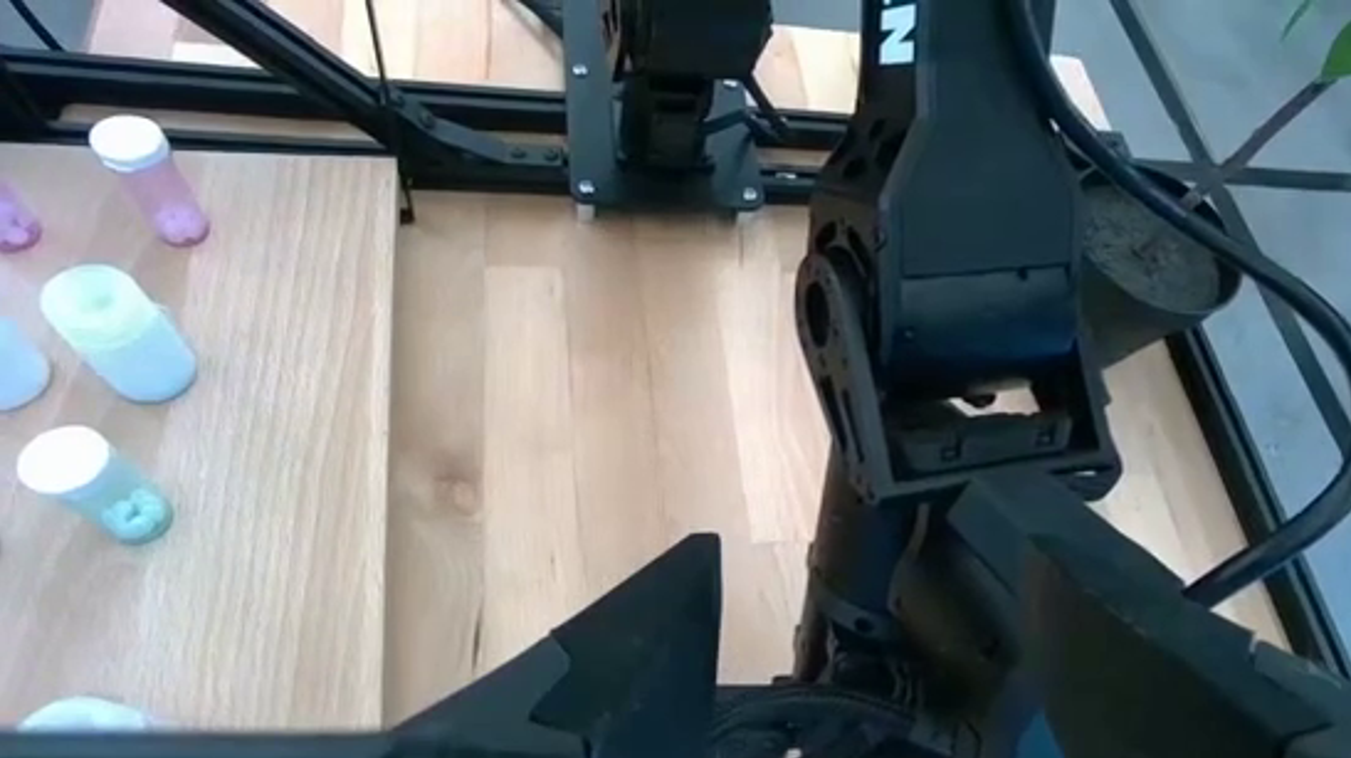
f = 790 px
Looking through the camera, the pinkish medicine bottle near (132, 149) is about 351 millimeters away.
Measured across, the small bottle near (109, 322) comes to 36 millimeters.
Comparing the small bottle near (109, 322) with the pink bottle near (16, 220), the object at greater depth is the pink bottle.
